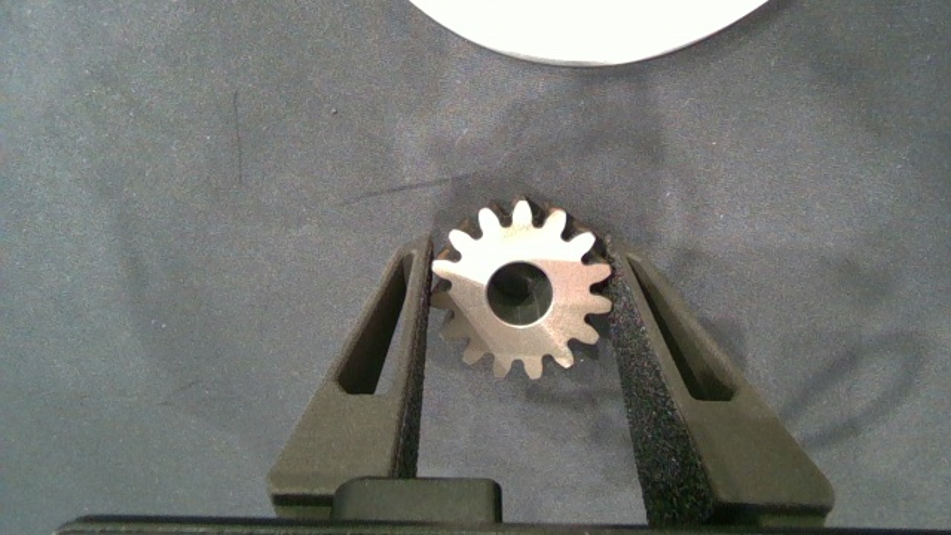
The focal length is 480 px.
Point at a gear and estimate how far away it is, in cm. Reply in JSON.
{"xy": [520, 299], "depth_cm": 12.4}
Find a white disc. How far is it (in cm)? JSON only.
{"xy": [562, 31], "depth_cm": 12.0}
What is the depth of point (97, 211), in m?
0.14
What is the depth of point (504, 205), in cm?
13.2
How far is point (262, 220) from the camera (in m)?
0.14
